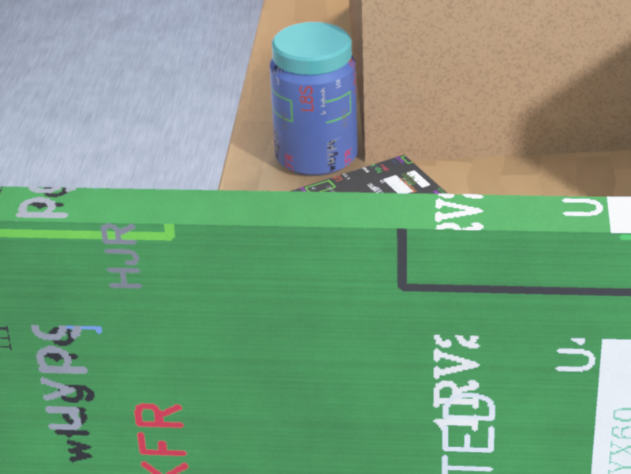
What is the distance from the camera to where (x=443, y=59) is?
120.1cm

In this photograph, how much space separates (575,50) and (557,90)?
0.035 m

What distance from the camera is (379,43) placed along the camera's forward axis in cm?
119.1

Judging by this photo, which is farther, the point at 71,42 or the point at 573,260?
the point at 71,42

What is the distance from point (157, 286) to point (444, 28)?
27.03 inches

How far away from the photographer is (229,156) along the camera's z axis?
1.264 m

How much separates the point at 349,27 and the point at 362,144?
0.637 feet

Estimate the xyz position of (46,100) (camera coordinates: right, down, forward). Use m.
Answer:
(-0.443, -0.224, 2.692)

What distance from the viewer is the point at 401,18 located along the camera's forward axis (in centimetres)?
118.0

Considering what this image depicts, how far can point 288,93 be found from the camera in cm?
119.5

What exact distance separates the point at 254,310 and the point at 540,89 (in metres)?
0.717

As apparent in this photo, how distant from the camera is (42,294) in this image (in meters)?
0.542

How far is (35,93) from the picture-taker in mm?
2712

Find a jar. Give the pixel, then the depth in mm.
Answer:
(313, 99), 1191 mm

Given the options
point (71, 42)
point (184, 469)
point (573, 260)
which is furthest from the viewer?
point (71, 42)

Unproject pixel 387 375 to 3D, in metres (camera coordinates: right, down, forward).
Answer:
(0.024, 0.046, 0.549)

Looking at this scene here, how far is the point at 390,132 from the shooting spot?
123.5 centimetres

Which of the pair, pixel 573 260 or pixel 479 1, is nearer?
pixel 573 260
